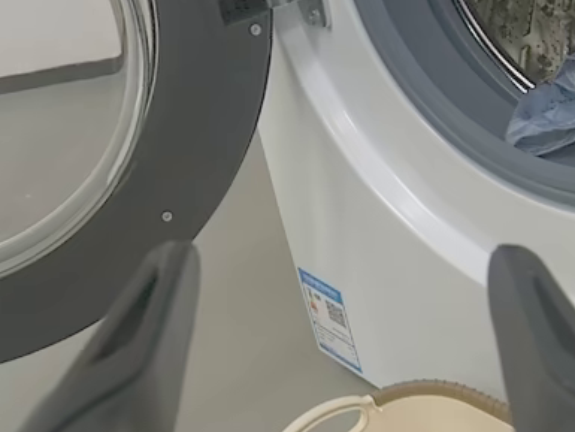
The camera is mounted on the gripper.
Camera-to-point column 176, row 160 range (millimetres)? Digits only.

531

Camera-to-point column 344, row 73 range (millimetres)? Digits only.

558

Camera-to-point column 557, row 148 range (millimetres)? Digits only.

463

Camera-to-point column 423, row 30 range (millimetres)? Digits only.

512

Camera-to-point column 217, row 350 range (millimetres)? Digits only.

884

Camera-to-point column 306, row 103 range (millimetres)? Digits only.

586

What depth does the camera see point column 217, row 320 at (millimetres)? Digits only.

930

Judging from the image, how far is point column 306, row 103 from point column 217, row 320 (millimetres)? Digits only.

423

